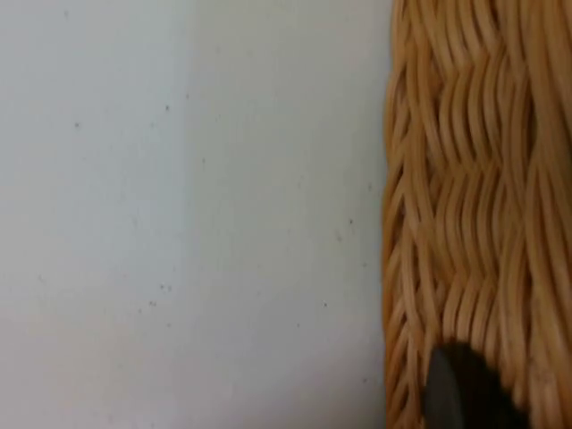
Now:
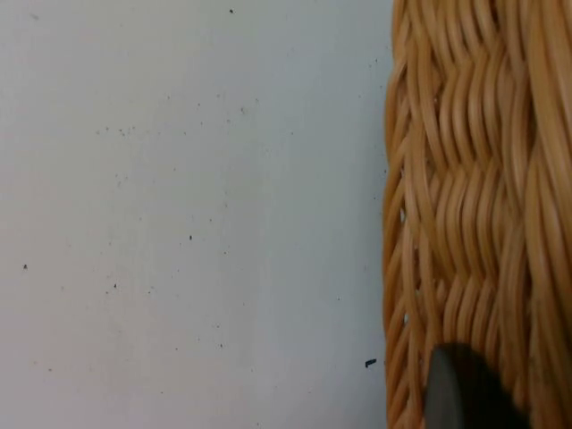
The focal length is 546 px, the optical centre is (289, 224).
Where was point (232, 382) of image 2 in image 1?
out of view
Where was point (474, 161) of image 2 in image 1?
moved
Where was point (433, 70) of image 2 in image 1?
moved
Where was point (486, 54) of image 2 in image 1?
moved
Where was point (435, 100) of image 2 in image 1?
moved
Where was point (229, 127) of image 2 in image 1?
out of view
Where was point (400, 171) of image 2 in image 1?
moved
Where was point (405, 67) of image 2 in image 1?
moved
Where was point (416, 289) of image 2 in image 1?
moved
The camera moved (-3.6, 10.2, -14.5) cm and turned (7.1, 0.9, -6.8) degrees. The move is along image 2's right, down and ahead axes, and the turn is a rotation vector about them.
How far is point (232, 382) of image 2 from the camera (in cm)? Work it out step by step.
Match in image 1: out of view, so can't triangulate
Estimated depth ~ 24.2 cm
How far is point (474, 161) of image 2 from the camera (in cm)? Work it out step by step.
Match in image 1: it moved, so can't triangulate
Estimated depth ~ 12.8 cm
